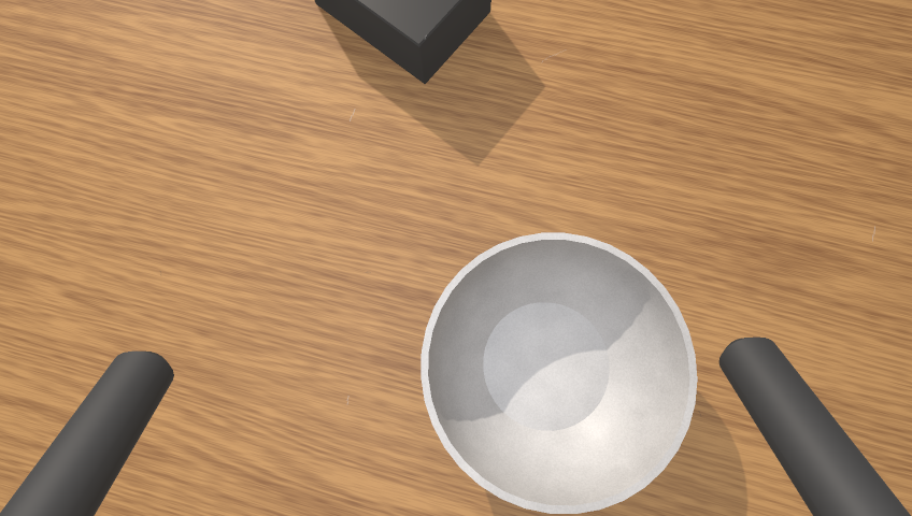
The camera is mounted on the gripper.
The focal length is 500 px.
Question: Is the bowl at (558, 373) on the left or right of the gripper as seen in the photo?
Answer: Right, that's it.

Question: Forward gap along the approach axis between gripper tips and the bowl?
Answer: Around 9.2 cm forward.

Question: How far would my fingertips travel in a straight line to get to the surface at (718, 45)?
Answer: roughly 26.2 cm

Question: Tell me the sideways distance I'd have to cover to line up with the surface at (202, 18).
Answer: I'd say 13.5 cm left.

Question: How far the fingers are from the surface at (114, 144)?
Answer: Something like 26.1 cm.

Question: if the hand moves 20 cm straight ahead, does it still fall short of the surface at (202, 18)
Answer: yes

